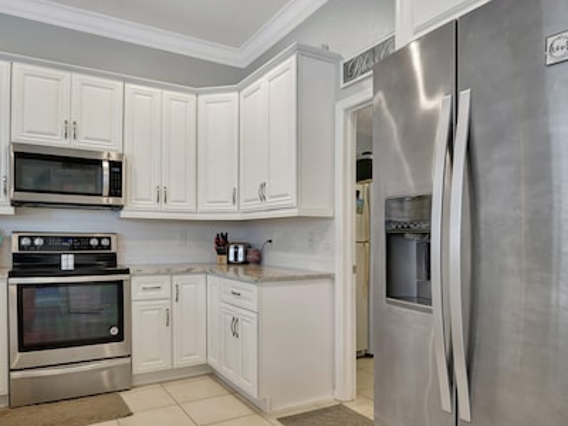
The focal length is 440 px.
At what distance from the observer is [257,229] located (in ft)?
13.8

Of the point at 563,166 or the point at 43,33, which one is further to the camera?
the point at 43,33

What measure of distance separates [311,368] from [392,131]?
1.99m

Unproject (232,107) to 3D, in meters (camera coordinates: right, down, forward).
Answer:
(-0.45, -0.90, 3.84)

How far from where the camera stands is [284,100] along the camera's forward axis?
318 cm

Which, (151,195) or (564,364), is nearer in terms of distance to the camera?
(564,364)

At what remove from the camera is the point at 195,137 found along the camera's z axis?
12.8ft

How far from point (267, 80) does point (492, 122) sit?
7.88 ft

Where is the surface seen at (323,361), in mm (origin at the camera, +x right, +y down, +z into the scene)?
(279, 1066, 3043)

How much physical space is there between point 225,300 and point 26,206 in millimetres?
1703

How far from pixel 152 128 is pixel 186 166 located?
1.37ft

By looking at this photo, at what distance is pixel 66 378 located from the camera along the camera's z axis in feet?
9.93

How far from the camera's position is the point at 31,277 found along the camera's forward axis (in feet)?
9.78

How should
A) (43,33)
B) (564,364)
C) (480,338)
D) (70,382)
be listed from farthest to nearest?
(43,33) → (70,382) → (480,338) → (564,364)

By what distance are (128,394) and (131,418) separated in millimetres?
468

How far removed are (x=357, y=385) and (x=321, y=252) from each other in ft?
3.65

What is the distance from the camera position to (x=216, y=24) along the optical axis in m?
3.99

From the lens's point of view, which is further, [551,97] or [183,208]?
[183,208]

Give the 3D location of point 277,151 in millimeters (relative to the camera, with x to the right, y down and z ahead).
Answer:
(-47, -445, 3236)

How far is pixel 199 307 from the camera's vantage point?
3.53 meters

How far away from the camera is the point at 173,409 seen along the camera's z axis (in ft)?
9.43

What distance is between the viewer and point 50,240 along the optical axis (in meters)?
3.45

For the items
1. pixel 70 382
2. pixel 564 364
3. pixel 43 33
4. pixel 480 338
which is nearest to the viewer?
pixel 564 364
